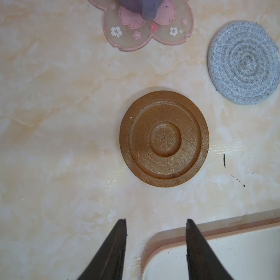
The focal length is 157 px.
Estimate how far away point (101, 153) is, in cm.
19.0
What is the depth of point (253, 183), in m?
0.207
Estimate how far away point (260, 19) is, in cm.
22.4
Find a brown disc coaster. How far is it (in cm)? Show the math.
Position in the image: (163, 138)
Edges: (119, 139), (208, 139)
Size in the image = 208 - 119 = 89 px
Actual size ≈ 10.8 cm
Depth = focal length × actual size / size in the image = 157 × 10.8 / 89 = 19.1 cm
